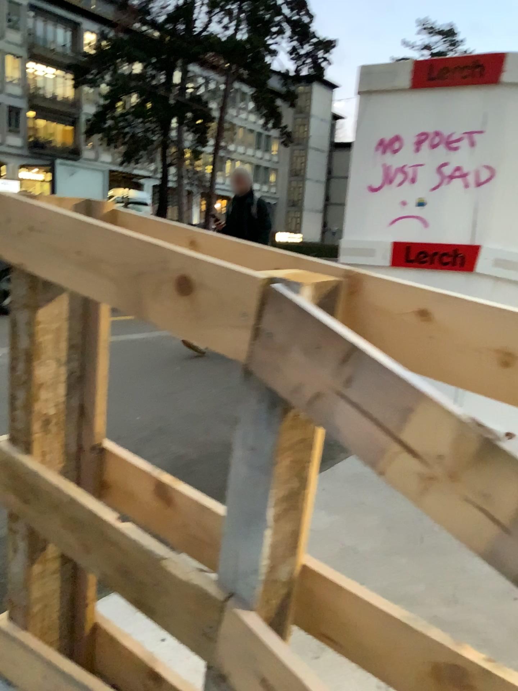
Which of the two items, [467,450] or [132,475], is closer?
[467,450]

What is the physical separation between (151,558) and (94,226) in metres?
0.58

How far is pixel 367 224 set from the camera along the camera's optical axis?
3.53 m

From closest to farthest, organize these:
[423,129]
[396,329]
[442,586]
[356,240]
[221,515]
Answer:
[396,329] < [221,515] < [442,586] < [423,129] < [356,240]

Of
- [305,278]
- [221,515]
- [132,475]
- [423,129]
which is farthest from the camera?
[423,129]

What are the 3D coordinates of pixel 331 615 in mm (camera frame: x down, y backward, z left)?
(479, -990, -128)

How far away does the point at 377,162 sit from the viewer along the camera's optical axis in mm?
3447

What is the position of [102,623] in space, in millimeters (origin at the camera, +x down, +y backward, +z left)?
(761, -1526, 414)

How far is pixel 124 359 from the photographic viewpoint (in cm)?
444

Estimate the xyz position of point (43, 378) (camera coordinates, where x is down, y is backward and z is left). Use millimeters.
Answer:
(82, -1177, 441)

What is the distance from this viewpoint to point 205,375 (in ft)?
13.5

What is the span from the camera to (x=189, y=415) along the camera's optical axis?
339cm

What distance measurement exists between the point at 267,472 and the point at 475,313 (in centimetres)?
38

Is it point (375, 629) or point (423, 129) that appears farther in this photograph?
point (423, 129)

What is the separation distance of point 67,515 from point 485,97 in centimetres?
298

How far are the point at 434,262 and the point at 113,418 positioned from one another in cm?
207

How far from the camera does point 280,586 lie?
92cm

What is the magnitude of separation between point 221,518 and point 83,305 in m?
0.51

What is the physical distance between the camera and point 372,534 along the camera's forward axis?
215 centimetres

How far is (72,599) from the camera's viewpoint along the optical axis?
1.33 meters

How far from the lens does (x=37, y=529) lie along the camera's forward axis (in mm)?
1126

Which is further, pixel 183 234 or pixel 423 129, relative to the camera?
pixel 423 129

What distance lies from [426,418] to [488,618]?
4.77 ft
